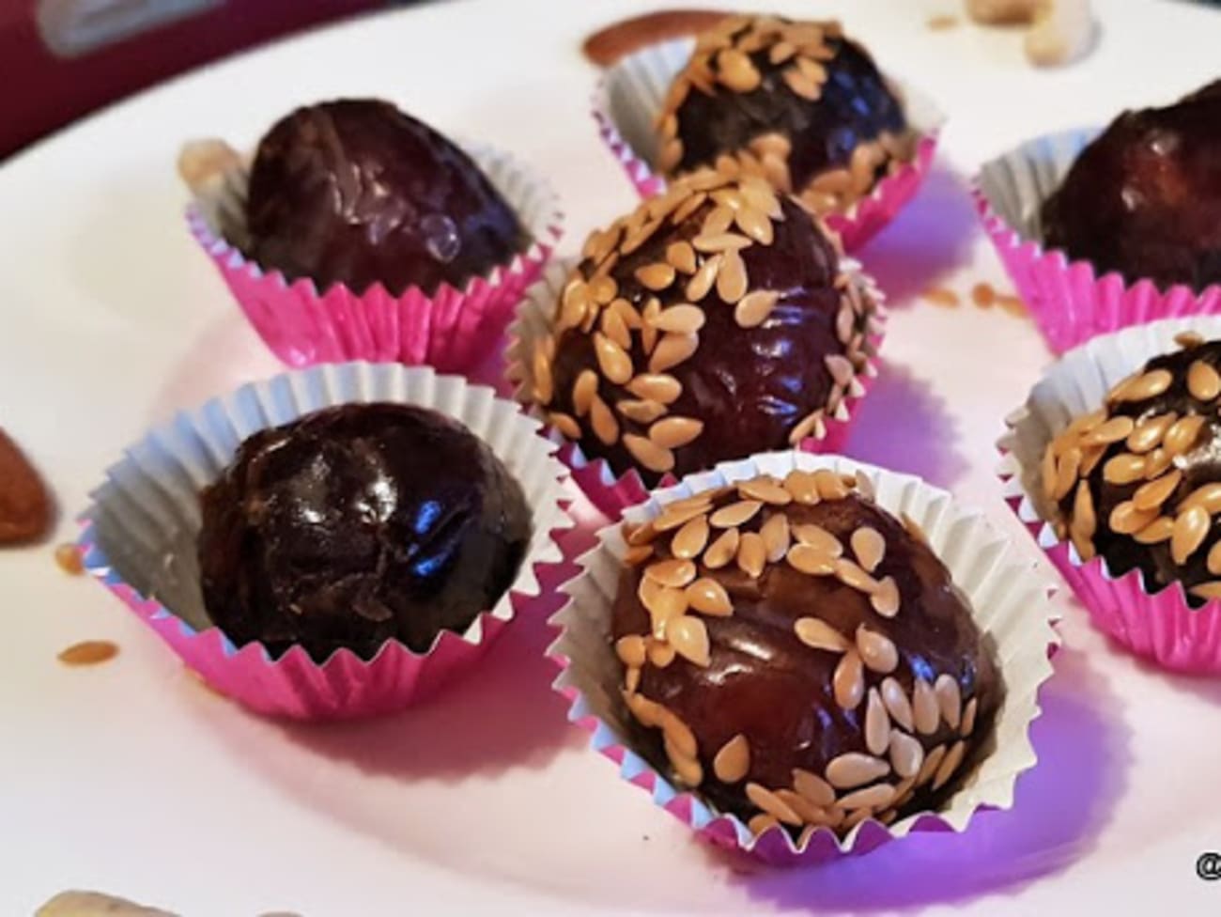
Q1. Width of the chocolate truffle at pixel (802,657) please. (Unit: centimetres)
A1. 3.0 centimetres

Q2. Width of the pink cupcake liner at pixel (969,567) please. (Unit: centimetres)
A2. 3.8 centimetres

Q3. Give the depth of the pink cupcake liner at pixel (969,567) relative to the camera. (Unit: centimetres)
A3. 20.4 centimetres

Q4. Can you tell how far the chocolate truffle at pixel (802,657) is from the camera? (Unit: centimetres)
A4. 18.1 centimetres

